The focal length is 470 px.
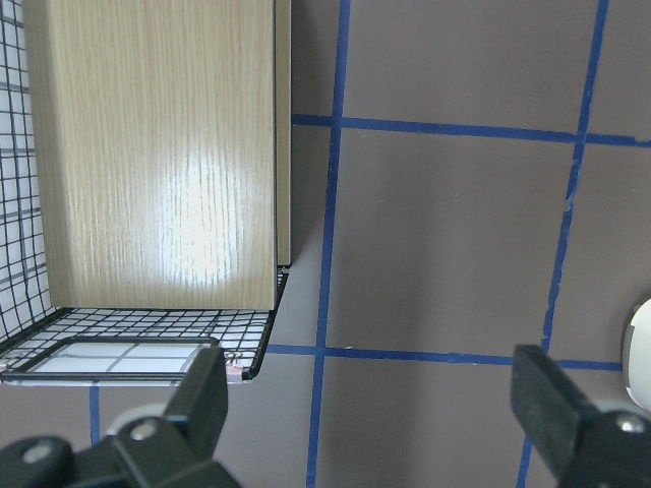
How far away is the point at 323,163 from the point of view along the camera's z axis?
470 millimetres

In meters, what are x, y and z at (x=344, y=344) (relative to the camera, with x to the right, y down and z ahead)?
(0.015, 0.107, 0.498)

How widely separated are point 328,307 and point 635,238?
0.326 metres

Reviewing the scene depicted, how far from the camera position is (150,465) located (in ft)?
0.284

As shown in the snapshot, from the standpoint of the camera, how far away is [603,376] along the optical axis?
505 millimetres

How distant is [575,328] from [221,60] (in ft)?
1.436

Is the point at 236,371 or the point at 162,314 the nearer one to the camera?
the point at 236,371

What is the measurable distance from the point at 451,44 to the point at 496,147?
0.365 ft

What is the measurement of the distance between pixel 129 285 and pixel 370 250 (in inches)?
9.07

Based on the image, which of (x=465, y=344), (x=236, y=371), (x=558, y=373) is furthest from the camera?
(x=465, y=344)

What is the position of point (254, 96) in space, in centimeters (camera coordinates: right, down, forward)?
(-6.3, -12.3, 39.3)

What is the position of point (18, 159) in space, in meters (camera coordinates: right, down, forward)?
(-0.266, -0.072, 0.401)

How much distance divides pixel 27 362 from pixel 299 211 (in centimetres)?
26.0

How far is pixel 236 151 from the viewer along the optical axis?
395mm

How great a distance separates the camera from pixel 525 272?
0.489 metres

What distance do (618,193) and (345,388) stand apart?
0.348m

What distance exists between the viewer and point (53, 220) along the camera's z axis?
1.292ft

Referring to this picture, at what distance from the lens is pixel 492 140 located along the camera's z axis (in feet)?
1.548

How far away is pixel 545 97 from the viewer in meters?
0.467

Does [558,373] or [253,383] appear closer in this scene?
[558,373]

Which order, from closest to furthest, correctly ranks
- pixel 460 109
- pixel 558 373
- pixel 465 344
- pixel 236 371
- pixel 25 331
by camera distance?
pixel 558 373
pixel 236 371
pixel 25 331
pixel 460 109
pixel 465 344

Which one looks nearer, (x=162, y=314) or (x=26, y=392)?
(x=162, y=314)

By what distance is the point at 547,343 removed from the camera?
1.638 feet
